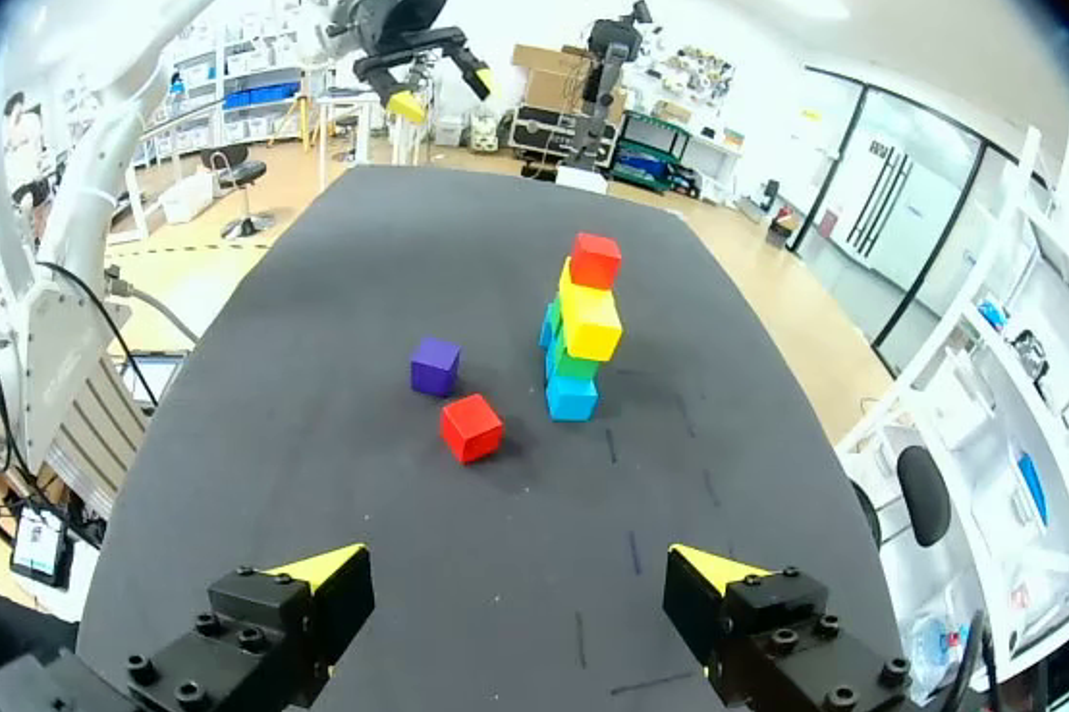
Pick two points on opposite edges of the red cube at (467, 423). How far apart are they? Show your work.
Real size ≈ 4.2 cm
Endpoints: (454, 402), (488, 454)
Size in pixels = sqrt((488 - 454)^2 + (454 - 402)^2) = 62 px
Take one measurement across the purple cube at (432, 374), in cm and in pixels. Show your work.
Real size ≈ 4.3 cm
Endpoints: (430, 395), (437, 339)
Size in pixels = sqrt((437 - 430)^2 + (395 - 339)^2) = 56 px
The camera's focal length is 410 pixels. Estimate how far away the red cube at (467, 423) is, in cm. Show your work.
Depth = focal length * real size / size in pixels = 410 * 4.2 / 62 = 27.8 cm
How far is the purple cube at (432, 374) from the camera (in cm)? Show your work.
Depth = focal length * real size / size in pixels = 410 * 4.3 / 56 = 31.5 cm
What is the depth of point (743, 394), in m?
0.399
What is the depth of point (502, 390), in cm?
32.8
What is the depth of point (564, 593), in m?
0.229
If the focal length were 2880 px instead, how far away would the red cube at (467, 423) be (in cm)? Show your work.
Depth = focal length * real size / size in pixels = 2880 * 4.2 / 62 = 195.1 cm
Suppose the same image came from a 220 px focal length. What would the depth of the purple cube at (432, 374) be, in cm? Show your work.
Depth = focal length * real size / size in pixels = 220 * 4.3 / 56 = 16.9 cm
